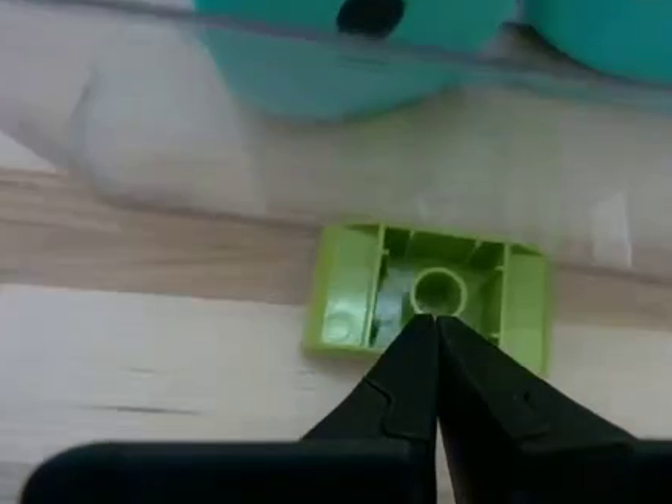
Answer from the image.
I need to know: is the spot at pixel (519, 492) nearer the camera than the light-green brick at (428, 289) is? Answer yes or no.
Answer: Yes
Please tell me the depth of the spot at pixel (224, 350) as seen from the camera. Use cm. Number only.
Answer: 13.7
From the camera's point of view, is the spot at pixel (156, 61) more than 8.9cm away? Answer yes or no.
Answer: Yes
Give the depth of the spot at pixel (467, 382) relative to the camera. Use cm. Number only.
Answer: 7.4
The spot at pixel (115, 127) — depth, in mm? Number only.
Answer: 161
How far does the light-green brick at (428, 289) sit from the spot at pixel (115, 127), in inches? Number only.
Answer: 4.2
